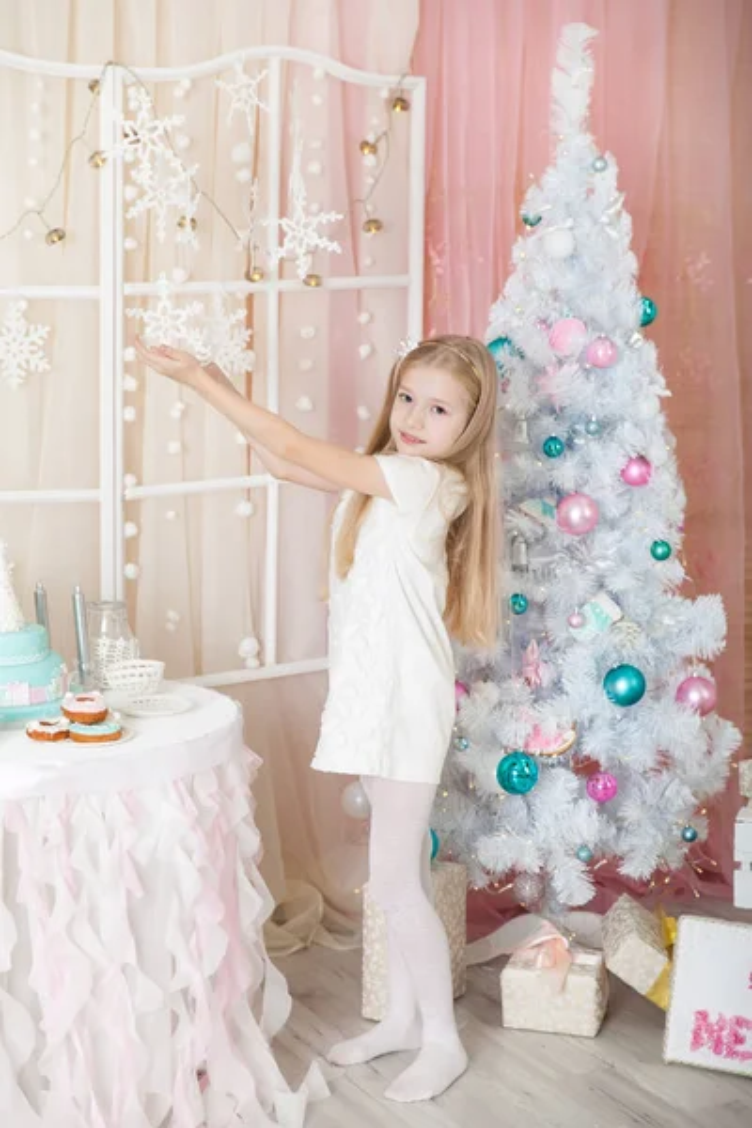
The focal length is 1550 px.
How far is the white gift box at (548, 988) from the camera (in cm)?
305.1
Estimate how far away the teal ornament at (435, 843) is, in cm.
317.2
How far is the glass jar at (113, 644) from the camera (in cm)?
285.7
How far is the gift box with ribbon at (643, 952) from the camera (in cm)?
301.8
